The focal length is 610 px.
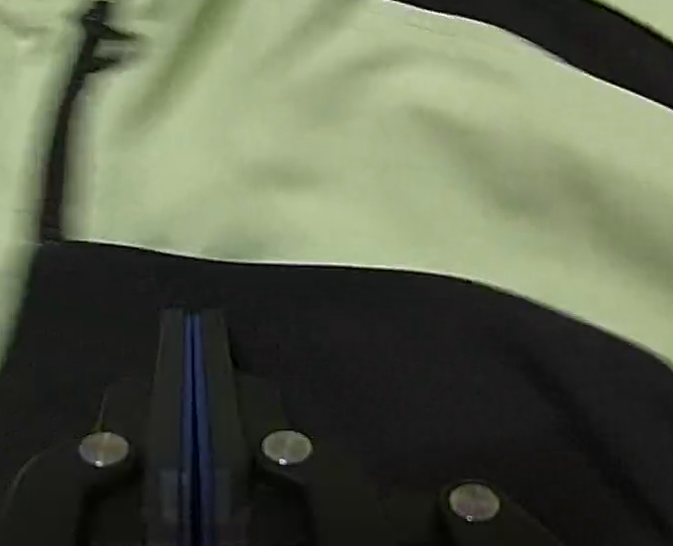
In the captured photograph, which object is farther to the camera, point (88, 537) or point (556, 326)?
point (556, 326)

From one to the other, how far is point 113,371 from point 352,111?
0.08 metres

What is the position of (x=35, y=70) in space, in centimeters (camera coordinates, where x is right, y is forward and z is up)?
(-8.9, 15.7, 5.9)

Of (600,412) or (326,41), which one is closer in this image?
(600,412)

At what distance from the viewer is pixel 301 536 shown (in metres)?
0.07

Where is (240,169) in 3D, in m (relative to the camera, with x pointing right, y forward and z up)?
(-0.023, 0.141, 0.024)

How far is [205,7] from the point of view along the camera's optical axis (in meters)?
0.15

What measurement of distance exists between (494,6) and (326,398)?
105mm

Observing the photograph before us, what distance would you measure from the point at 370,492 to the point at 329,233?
71mm

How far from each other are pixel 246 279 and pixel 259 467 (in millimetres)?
56

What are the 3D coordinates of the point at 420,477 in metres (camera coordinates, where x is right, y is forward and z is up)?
(0.017, 0.111, -0.039)

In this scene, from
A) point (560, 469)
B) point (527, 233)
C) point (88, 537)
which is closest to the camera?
point (88, 537)

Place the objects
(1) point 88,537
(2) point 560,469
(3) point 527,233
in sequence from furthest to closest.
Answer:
(3) point 527,233
(2) point 560,469
(1) point 88,537

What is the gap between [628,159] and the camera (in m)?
0.13

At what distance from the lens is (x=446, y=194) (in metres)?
0.14

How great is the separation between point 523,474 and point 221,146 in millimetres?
101

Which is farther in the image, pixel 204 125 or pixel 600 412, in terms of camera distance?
pixel 204 125

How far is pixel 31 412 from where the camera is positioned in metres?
0.12

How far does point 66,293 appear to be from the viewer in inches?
5.12

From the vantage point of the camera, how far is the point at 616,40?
138 millimetres

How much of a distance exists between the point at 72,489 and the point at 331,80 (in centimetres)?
11.1

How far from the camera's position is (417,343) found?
4.83 inches

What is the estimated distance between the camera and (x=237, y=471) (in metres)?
0.08
